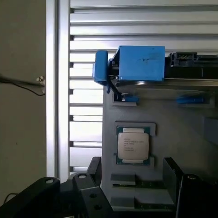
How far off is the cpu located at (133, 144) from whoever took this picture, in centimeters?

It's roughly 24.1 cm from the lens.

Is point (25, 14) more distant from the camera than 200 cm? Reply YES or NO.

NO.

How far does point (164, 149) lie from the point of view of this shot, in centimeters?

Approximately 25.0 cm.

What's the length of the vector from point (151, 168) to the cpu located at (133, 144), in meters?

Somewhere around 0.042 m.

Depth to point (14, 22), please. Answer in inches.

It's roughly 44.6 in from the lens.

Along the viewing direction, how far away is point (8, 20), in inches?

It's roughly 44.9 in from the lens.

